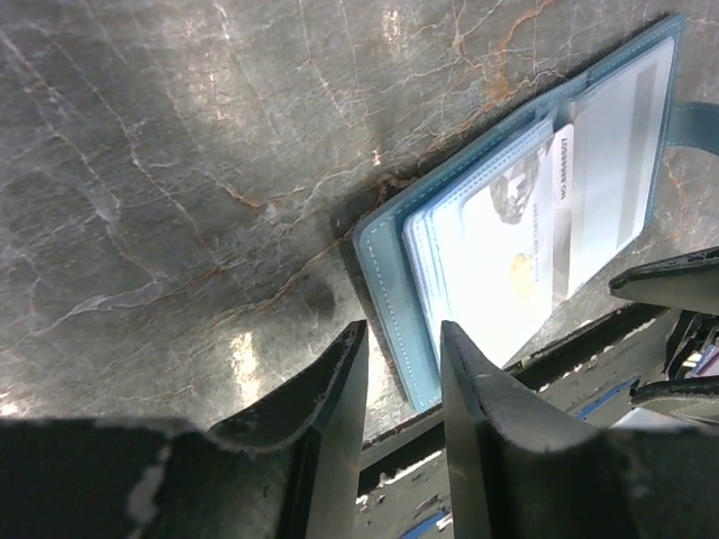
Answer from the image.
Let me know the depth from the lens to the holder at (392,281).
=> Close to 14.6 centimetres.
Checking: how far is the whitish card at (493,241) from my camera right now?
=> I'd say 15.6 centimetres.
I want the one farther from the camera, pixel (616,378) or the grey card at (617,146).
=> Pixel (616,378).
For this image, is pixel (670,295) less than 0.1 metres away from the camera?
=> No
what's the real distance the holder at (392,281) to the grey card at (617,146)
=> That's roughly 10.8 centimetres.
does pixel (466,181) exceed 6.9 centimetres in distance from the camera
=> Yes
